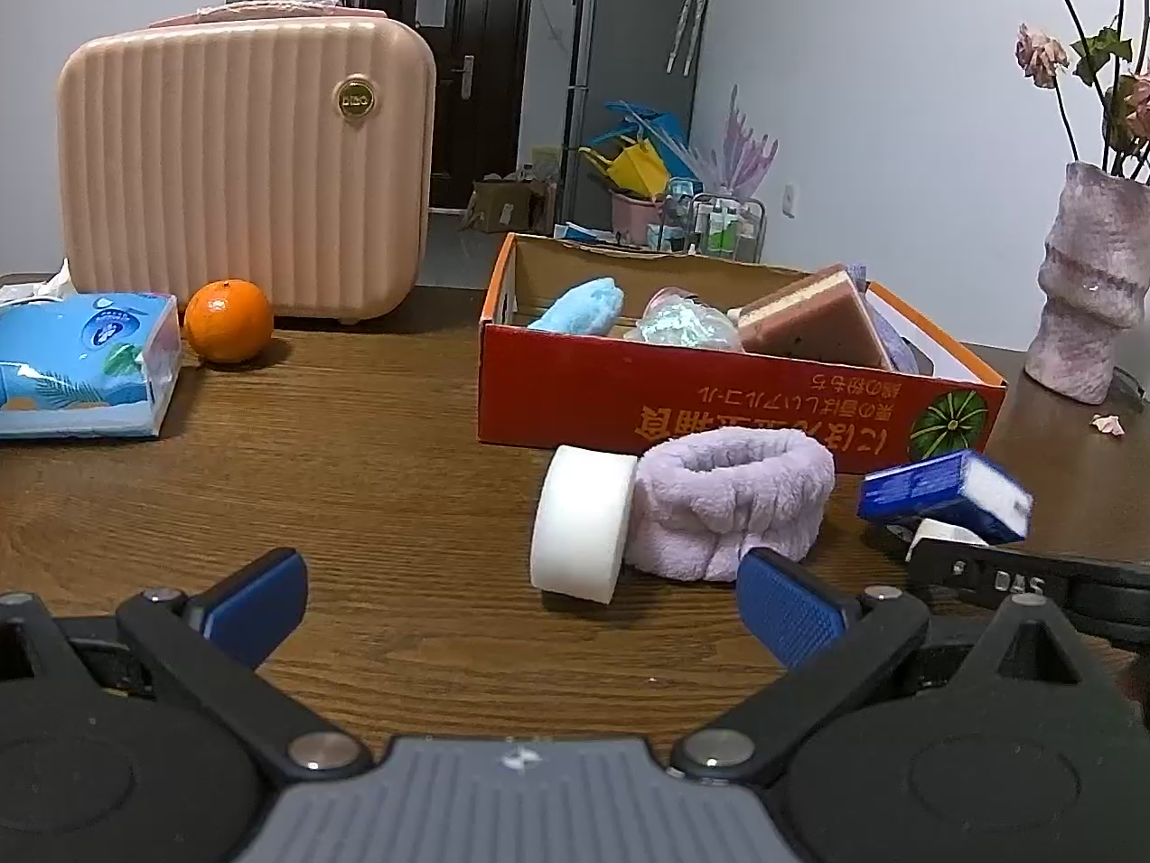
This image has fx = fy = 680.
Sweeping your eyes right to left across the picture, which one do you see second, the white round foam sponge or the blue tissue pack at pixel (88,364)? The blue tissue pack
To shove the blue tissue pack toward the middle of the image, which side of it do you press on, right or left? Left
